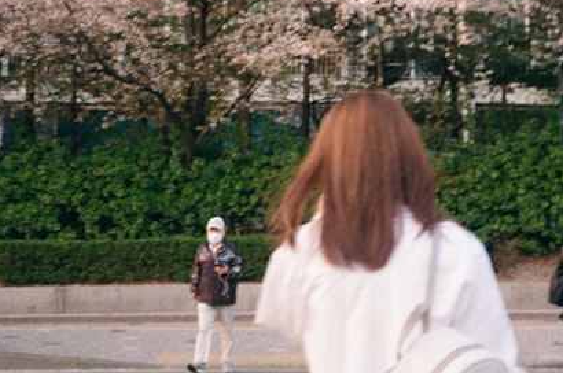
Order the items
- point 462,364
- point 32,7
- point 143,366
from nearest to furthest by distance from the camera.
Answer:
point 462,364 → point 143,366 → point 32,7

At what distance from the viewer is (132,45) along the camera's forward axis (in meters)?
22.3

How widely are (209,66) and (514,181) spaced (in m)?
5.86

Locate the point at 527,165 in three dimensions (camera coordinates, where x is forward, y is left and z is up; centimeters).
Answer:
(2239, -444, 38)

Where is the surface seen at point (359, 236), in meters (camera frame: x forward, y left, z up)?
(3.29, -0.20, -0.13)

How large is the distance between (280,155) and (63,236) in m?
4.20

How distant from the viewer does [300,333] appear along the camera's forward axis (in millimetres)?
3456

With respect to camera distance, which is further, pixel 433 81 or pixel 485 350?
pixel 433 81

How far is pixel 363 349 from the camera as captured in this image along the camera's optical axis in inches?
129

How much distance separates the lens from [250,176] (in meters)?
22.9

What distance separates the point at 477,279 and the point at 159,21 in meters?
19.8

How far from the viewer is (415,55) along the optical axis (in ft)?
76.5

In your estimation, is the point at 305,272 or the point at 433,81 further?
the point at 433,81

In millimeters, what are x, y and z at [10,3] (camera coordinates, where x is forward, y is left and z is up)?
(21858, 4709, 3192)

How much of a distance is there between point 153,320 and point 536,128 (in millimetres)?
7815

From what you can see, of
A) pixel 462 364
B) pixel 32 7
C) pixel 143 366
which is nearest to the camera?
pixel 462 364

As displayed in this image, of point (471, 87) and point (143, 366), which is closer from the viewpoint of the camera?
point (143, 366)

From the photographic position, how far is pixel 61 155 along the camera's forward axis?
2352cm

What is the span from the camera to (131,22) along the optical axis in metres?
22.0

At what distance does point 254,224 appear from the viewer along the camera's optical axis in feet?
75.7

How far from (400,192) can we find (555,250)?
19.8 metres

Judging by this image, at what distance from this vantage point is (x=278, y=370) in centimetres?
1482

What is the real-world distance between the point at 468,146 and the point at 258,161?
3873 mm
